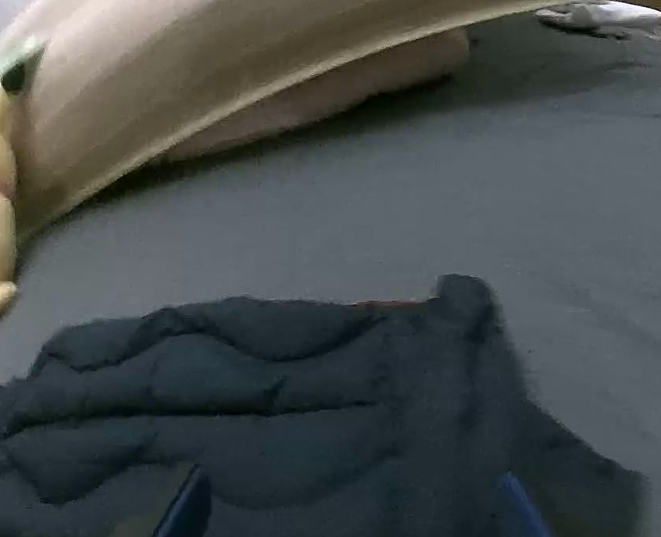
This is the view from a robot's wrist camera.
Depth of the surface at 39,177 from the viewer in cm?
78.1 cm.
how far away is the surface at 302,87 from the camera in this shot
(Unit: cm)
72.5 cm.
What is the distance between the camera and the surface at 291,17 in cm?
59.3 cm.
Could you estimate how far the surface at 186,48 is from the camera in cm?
63.7 cm.
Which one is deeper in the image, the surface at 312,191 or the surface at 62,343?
The surface at 312,191.
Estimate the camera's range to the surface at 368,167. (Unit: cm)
58.6 cm.
